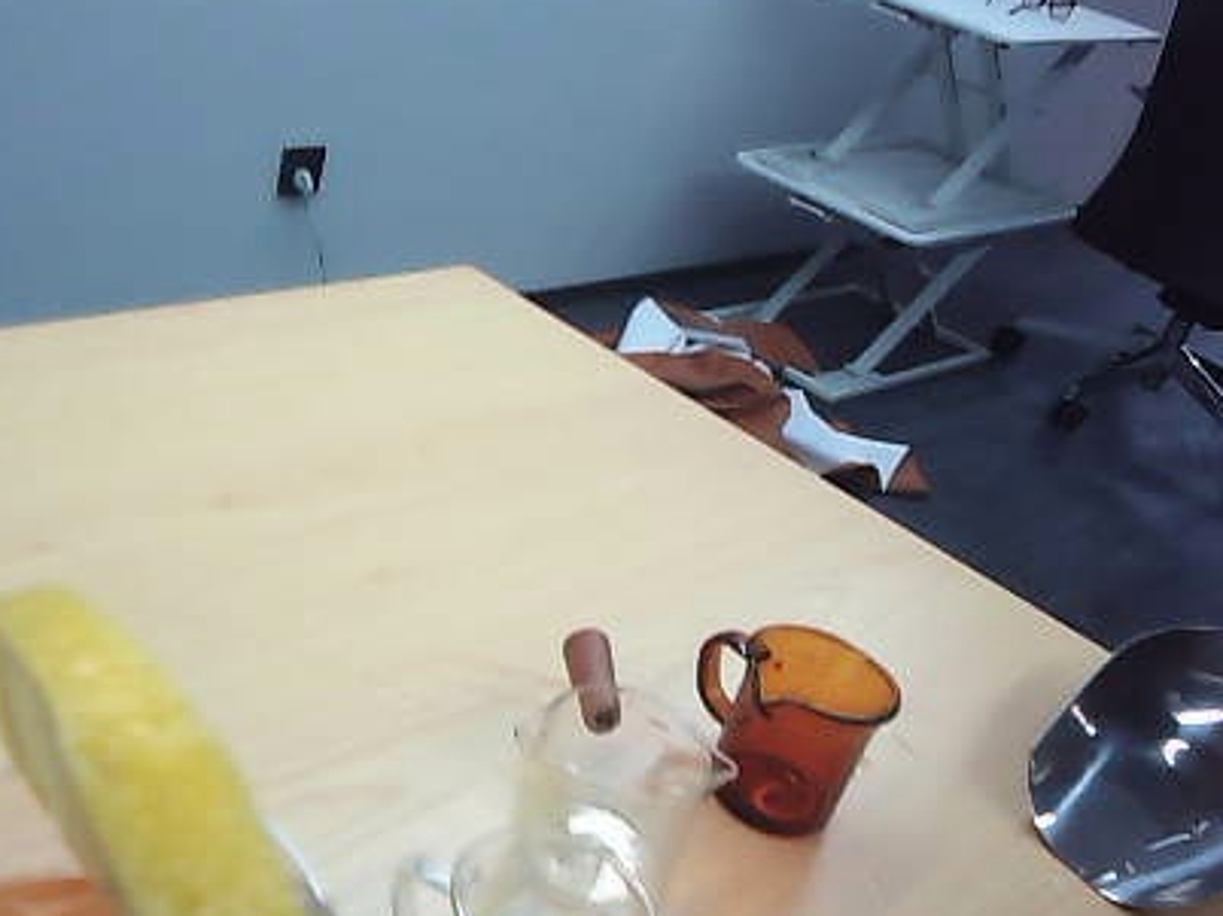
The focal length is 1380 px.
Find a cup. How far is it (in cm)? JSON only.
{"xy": [810, 704], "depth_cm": 49.9}
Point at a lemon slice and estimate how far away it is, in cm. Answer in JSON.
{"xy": [141, 789], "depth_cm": 8.6}
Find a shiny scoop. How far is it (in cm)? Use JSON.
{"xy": [1209, 765], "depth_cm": 59.6}
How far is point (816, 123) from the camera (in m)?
3.289
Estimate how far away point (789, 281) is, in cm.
338.6
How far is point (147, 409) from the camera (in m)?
0.703
